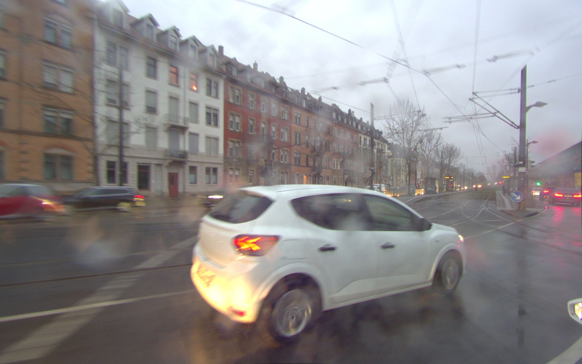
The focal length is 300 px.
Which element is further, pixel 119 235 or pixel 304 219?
pixel 119 235

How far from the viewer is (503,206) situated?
57.9ft

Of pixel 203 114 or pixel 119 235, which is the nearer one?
pixel 119 235

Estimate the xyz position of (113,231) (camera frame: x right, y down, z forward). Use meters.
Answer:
(-5.49, 1.37, 9.09)

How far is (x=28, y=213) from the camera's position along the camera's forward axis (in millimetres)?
12016

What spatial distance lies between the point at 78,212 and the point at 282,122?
3912 centimetres

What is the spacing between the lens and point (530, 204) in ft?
55.5

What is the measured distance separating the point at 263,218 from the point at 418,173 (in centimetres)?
4131

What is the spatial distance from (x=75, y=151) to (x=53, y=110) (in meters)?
3.36

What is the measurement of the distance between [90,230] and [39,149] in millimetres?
19306

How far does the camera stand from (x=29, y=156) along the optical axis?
22.4m

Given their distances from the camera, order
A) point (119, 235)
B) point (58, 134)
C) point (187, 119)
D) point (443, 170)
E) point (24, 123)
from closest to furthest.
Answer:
point (119, 235) → point (24, 123) → point (58, 134) → point (187, 119) → point (443, 170)

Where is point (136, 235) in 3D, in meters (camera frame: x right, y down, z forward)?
(-4.38, 1.39, 8.36)

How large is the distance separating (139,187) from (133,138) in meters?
4.66

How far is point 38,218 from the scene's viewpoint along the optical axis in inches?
490

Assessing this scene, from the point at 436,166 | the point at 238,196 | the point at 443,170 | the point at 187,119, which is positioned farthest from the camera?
the point at 443,170

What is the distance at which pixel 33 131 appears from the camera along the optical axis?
885 inches

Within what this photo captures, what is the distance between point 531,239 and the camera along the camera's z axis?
54.9 feet

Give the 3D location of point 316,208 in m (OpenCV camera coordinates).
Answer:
(0.24, 0.25, 3.17)

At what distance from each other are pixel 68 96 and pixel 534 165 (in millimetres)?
33449

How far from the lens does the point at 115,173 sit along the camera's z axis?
2776 cm

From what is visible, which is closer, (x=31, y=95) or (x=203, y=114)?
(x=31, y=95)

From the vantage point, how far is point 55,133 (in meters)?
23.9
